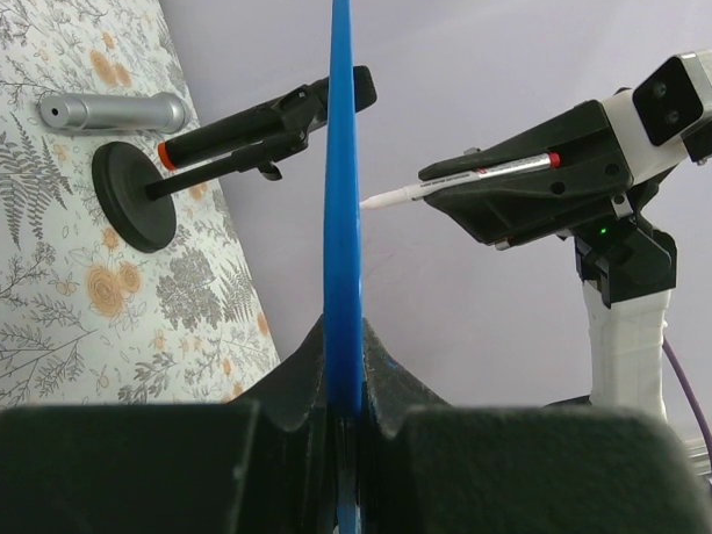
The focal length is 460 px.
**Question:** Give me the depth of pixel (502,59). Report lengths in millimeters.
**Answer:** 732

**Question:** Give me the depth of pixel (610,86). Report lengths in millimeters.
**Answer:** 728

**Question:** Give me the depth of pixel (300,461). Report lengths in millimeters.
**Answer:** 48

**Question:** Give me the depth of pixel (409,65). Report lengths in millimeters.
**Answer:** 744

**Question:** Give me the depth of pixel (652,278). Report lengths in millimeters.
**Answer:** 382

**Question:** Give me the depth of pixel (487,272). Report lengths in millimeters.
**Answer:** 778

